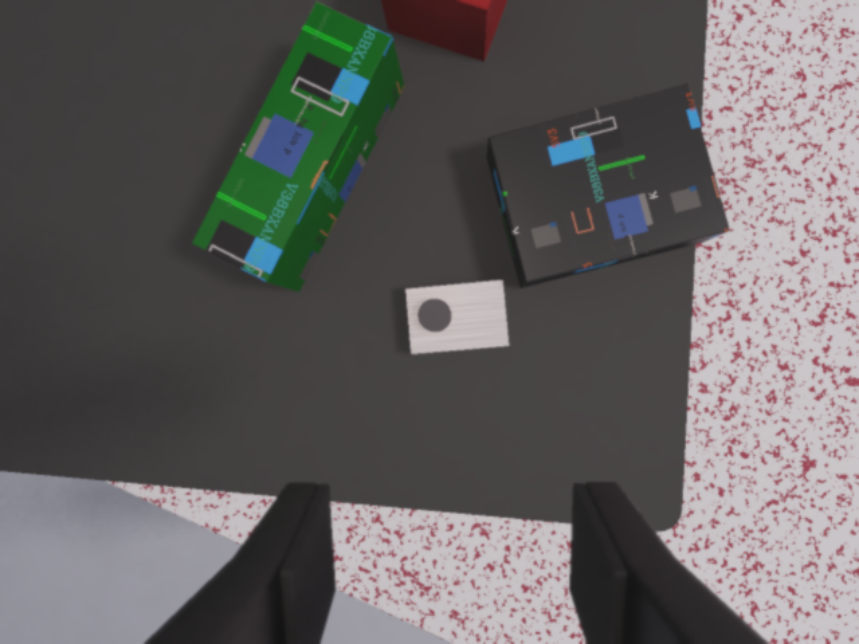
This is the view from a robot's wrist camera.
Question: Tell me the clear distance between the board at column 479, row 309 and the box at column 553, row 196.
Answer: 0.4 inches

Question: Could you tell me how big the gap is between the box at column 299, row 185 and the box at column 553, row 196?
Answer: 2.9 inches

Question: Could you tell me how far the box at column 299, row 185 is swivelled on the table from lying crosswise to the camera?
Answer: 63°

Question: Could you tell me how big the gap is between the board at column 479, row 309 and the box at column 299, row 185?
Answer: 2.6 inches

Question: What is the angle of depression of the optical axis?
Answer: 85°

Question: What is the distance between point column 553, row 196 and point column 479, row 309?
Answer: 3.2 inches

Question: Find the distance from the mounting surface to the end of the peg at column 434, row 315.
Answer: 0.3 inches

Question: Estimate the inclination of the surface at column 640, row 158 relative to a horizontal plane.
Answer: 0°

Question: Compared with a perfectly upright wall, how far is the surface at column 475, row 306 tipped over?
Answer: 90°

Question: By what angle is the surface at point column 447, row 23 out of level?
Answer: 90°

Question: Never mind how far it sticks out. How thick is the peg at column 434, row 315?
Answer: 0.8 inches

